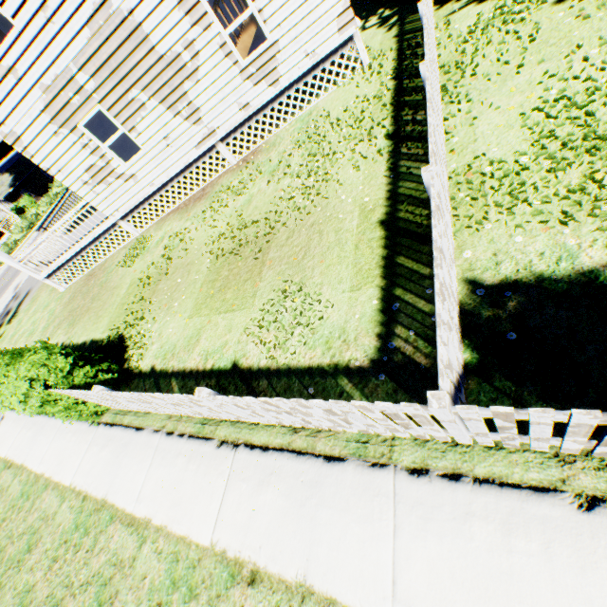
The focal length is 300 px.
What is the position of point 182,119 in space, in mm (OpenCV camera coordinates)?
(-3692, -5603, 9266)

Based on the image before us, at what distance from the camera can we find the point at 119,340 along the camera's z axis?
8.12 metres

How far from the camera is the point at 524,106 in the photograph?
4.79 meters

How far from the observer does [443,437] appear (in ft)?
9.40

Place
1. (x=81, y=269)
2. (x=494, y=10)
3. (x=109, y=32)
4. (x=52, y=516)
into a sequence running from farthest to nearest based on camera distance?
(x=81, y=269), (x=109, y=32), (x=494, y=10), (x=52, y=516)

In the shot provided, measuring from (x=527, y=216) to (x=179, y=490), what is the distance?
5.98 metres

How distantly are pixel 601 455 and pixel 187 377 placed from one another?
569 centimetres

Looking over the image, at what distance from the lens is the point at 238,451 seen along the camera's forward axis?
13.7ft

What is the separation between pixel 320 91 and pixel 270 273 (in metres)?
6.73

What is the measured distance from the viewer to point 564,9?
5484 millimetres

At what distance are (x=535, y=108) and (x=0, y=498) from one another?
13.0 meters

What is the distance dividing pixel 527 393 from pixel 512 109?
15.2 ft

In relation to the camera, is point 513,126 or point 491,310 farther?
point 513,126

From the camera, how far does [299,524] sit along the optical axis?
3.28 meters

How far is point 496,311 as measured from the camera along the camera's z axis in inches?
135

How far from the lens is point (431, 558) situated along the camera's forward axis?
259 centimetres

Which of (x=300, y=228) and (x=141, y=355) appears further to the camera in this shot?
(x=141, y=355)

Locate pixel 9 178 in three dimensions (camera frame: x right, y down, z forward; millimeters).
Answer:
(-47212, -19995, 48656)

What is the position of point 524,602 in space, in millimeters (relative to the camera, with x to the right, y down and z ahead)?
(1605, 2168, 2199)

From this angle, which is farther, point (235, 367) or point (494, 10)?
point (494, 10)

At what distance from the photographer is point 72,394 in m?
5.45

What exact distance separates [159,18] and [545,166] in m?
9.29

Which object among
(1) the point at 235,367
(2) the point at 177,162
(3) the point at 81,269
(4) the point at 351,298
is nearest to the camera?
(4) the point at 351,298
